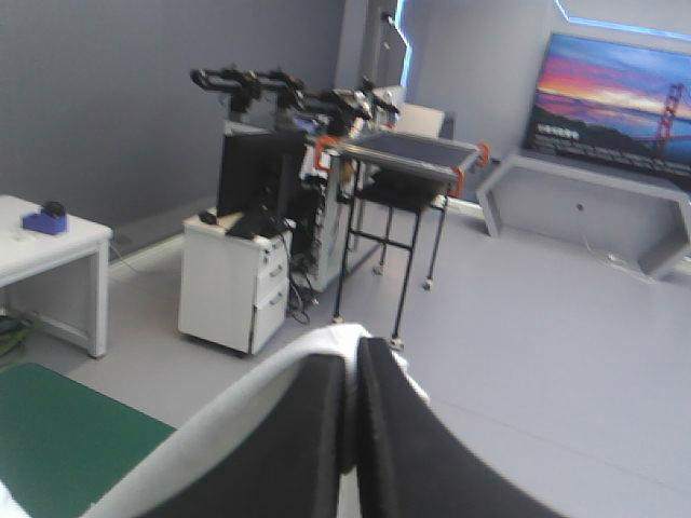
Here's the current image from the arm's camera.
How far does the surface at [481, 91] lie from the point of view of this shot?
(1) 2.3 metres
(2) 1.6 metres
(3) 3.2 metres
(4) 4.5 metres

(4) 4.5 metres

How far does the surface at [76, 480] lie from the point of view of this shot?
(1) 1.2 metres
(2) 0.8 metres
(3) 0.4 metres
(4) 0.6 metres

(2) 0.8 metres

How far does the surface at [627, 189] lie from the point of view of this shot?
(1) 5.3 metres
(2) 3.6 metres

(2) 3.6 metres

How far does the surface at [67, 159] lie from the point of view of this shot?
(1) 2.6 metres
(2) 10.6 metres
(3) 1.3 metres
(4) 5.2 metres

(1) 2.6 metres

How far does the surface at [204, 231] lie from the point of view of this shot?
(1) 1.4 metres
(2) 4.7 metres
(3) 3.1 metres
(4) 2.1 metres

(4) 2.1 metres

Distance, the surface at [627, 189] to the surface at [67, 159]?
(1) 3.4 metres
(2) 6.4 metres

(1) 3.4 metres

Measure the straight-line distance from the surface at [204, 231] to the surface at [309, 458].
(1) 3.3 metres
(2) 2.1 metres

(2) 2.1 metres

